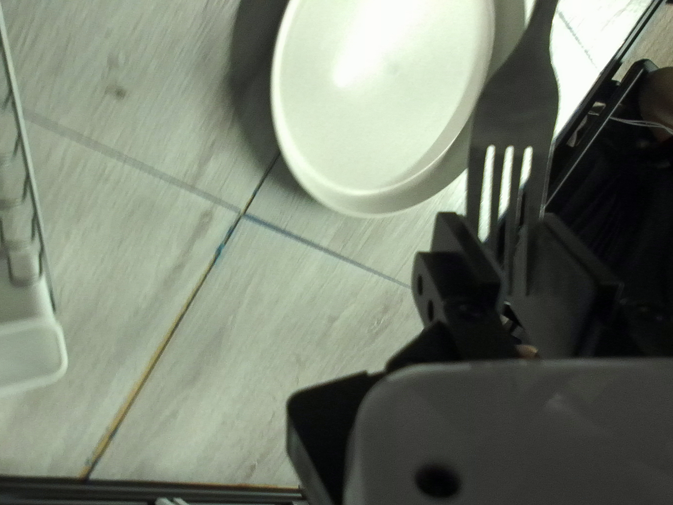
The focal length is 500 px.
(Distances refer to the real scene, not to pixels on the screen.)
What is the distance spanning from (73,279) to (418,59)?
13.17 inches

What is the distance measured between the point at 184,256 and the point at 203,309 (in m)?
0.06

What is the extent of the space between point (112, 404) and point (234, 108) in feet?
0.92

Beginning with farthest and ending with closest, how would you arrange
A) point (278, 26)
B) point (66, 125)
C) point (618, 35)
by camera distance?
point (618, 35) → point (278, 26) → point (66, 125)

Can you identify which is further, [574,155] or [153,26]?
[574,155]

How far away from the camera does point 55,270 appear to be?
13.92 inches

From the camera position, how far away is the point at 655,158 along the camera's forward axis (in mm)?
1022

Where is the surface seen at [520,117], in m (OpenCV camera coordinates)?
(0.060, -0.044, 0.171)

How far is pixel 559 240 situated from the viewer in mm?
141

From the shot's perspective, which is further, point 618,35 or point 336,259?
point 618,35

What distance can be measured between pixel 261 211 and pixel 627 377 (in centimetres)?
36.5

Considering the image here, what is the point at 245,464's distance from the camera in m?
0.57

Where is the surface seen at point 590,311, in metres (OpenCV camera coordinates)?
(0.060, 0.014, 0.126)

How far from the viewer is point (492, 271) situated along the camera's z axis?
126 mm

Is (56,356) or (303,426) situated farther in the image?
(56,356)

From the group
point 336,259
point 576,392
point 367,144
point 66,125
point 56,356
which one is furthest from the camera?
point 336,259

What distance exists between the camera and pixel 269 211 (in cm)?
43.1

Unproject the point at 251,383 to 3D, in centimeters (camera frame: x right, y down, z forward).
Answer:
(-8.9, 13.5, 51.6)

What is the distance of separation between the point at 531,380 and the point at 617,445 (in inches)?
0.54

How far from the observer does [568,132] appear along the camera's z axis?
59.9 cm

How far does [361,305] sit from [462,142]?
0.642 feet

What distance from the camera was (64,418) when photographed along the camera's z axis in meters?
0.41

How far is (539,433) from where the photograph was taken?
2.86 inches
